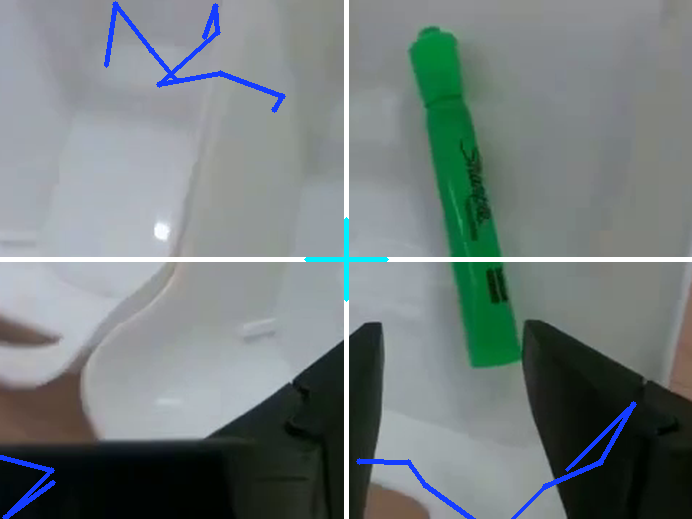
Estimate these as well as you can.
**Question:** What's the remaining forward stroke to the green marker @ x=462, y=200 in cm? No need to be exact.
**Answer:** 7

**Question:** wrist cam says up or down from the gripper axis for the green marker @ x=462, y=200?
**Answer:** up

